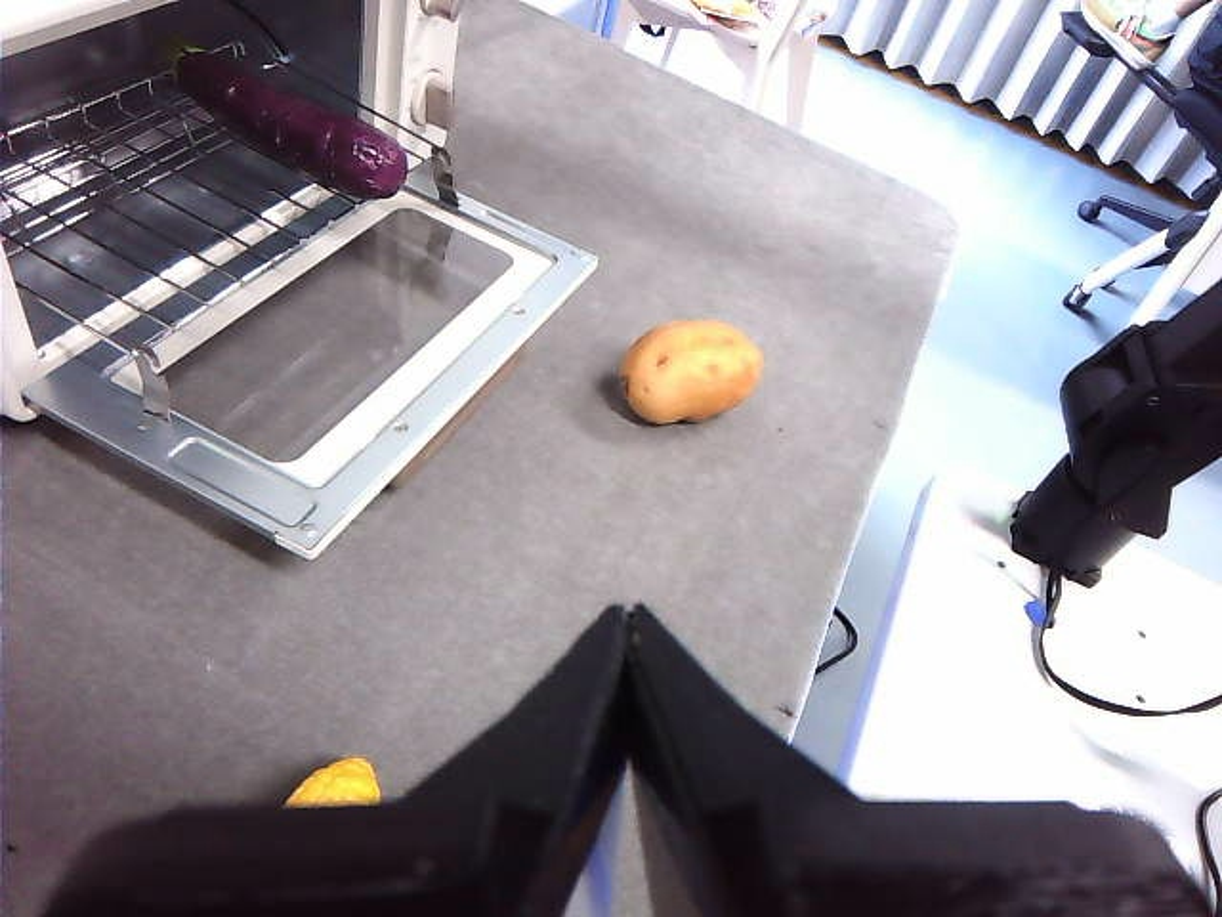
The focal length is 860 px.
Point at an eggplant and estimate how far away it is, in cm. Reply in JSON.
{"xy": [289, 123], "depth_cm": 46.6}
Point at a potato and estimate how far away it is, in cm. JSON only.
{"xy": [692, 369], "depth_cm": 52.0}
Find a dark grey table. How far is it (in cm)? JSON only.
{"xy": [575, 478], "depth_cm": 50.6}
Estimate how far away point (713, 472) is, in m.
0.536
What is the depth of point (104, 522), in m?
0.414
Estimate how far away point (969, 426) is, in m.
1.884
